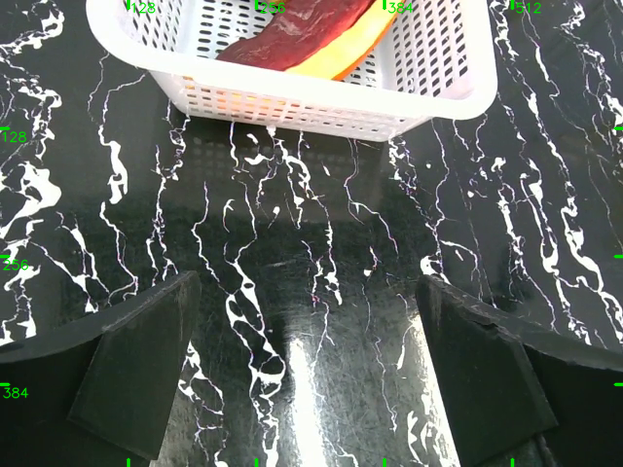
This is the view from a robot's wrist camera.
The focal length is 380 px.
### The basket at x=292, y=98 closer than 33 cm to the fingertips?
yes

